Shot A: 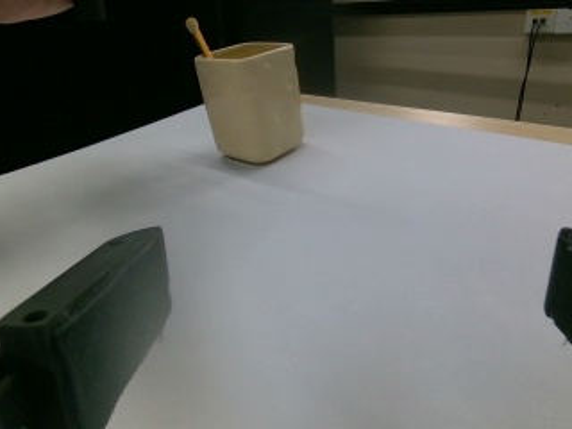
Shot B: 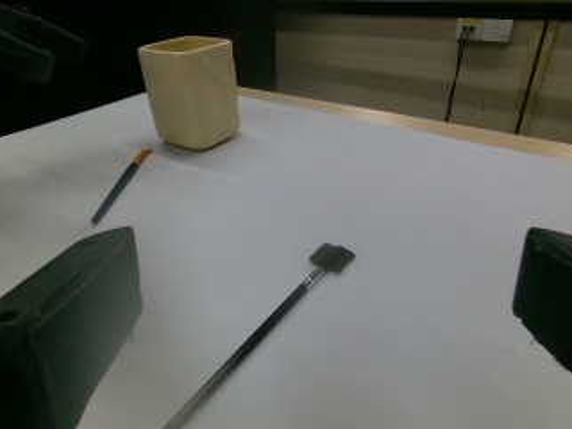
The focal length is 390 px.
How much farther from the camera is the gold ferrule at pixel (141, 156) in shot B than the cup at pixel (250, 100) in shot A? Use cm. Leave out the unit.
6
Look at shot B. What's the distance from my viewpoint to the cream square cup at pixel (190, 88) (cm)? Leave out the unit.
41
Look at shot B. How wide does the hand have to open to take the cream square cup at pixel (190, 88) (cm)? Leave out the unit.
10
